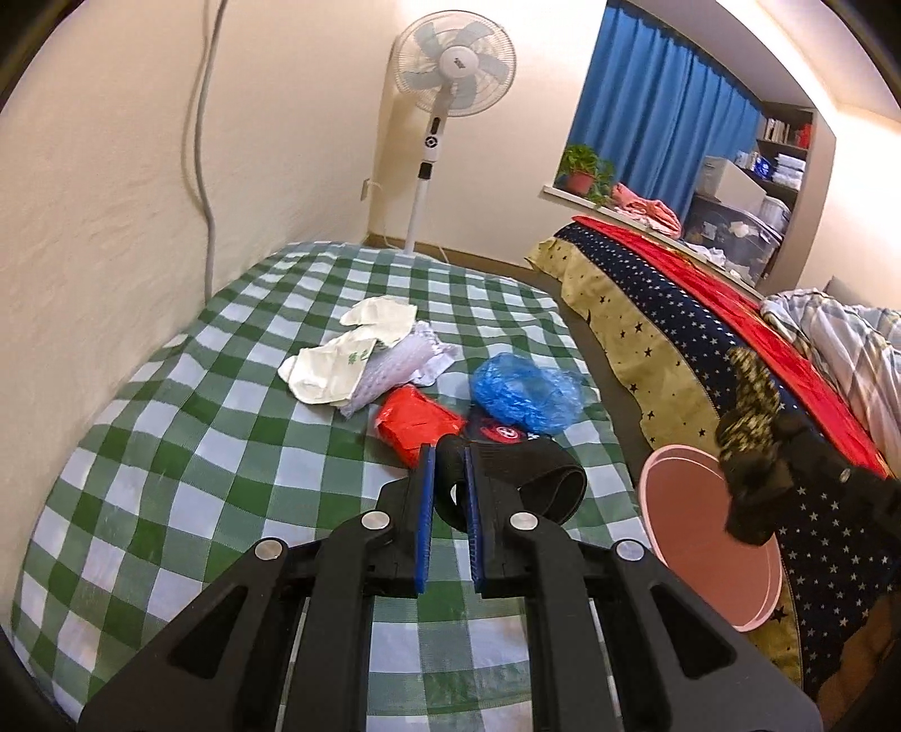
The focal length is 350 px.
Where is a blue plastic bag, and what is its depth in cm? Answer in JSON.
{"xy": [527, 392], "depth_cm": 31.9}
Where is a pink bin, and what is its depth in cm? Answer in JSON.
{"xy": [704, 541], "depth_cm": 33.8}
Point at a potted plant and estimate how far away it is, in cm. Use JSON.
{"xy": [583, 172], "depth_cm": 154.0}
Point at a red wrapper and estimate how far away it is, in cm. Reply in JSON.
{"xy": [417, 423], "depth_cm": 24.7}
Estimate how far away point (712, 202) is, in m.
1.718
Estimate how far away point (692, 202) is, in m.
1.915
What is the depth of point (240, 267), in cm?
40.9
